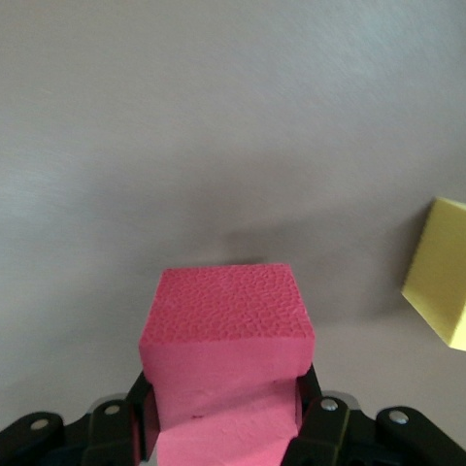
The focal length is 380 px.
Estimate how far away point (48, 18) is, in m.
0.185
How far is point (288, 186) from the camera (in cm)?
20.8
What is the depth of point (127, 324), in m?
0.231
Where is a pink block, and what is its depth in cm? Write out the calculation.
Pixel: (227, 340)
Endpoints: (143, 369), (310, 362)
Size in pixels = √((310 - 143)² + (369 - 362)²) = 167 px
Physical size ≈ 5.7 cm
Distance = focal length · physical size / size in pixels = 380 · 5.7 / 167 = 13.0 cm
